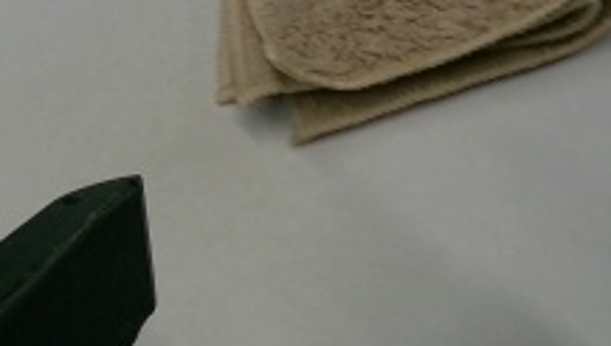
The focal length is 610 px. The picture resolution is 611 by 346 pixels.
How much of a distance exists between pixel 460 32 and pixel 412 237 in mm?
65

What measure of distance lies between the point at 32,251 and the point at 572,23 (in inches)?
6.41

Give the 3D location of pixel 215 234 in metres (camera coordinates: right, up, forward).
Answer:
(-0.025, -0.017, 0.177)

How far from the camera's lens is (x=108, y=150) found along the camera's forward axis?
0.676 ft

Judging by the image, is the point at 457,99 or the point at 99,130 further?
the point at 99,130

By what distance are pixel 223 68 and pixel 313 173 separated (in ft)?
0.178

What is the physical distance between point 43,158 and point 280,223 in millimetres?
89

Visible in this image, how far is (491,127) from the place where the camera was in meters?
0.176

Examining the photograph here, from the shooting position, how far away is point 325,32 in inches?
7.64

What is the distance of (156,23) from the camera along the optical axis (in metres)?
0.242

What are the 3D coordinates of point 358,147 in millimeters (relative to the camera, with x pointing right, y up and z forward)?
(17, 8, 183)

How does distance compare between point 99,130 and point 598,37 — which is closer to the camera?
point 598,37

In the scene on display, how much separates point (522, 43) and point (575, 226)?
0.064 m

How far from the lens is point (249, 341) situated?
155 mm

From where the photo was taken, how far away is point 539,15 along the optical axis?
17.1 cm

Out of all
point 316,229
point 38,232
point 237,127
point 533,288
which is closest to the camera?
point 38,232

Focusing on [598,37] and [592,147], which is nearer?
[592,147]

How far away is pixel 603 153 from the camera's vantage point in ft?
0.531

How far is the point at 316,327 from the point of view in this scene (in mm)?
153

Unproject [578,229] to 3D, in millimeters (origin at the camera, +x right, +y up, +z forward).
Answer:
(70, -15, 151)

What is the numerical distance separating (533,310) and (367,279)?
42 millimetres

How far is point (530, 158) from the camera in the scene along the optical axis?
0.547 ft

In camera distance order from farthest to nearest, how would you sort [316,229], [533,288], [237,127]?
[237,127], [316,229], [533,288]
